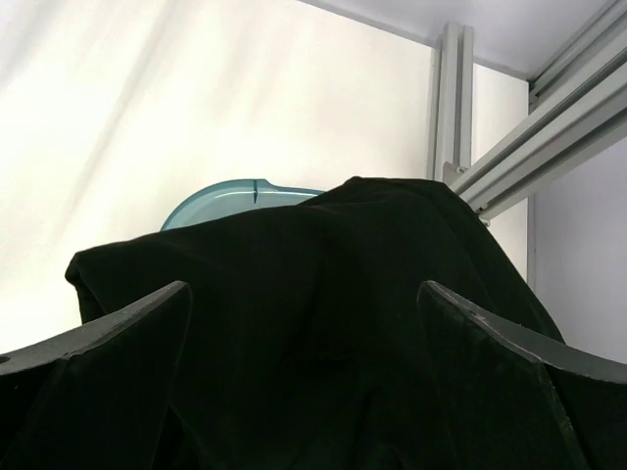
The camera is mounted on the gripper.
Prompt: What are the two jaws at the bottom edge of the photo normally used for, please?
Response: Gripping and holding objects

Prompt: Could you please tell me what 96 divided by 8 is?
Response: 12

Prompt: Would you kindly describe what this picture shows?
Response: A black cloth is held up between two dark gripper fingers, partly covering a translucent teal container on a pale surface, with metal frame bars at the upper right.

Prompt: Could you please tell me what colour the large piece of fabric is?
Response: Black

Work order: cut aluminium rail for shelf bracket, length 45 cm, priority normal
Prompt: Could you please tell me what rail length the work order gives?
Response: The work order gives a rail length of 45 cm.

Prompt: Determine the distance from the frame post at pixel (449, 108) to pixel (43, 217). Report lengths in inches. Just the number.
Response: 18.5

